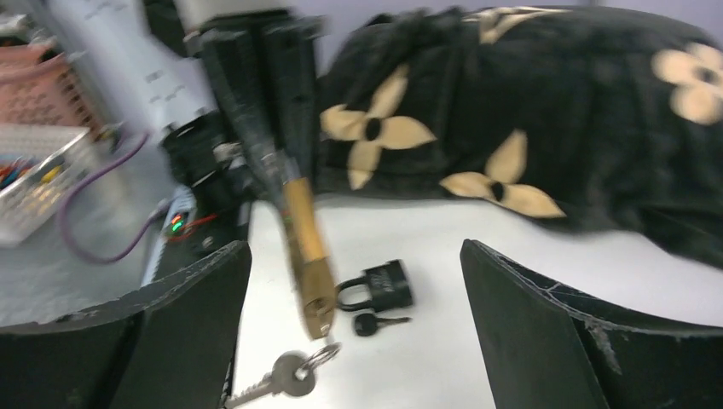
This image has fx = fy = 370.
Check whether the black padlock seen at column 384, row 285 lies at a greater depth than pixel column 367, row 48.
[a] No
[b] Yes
[a] No
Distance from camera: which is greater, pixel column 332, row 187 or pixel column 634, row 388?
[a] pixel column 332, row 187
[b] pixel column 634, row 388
[a] pixel column 332, row 187
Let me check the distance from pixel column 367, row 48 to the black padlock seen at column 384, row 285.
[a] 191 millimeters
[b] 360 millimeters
[b] 360 millimeters
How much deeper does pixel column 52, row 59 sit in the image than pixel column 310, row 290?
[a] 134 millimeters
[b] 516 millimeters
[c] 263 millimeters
[b] 516 millimeters
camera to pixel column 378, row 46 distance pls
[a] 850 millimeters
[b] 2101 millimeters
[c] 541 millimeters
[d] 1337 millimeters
[c] 541 millimeters
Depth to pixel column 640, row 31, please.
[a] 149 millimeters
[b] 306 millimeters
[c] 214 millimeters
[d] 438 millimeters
[d] 438 millimeters
